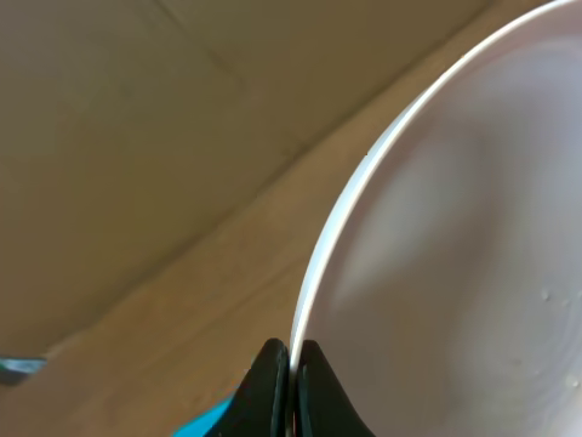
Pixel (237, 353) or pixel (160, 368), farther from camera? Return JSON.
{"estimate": "pixel (160, 368)"}
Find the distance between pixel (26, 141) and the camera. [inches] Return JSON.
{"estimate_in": 18.4}
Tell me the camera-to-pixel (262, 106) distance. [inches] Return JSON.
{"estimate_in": 20.5}
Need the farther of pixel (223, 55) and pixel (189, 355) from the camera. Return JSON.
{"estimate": "pixel (189, 355)"}
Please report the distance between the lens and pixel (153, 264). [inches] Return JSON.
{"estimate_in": 27.3}
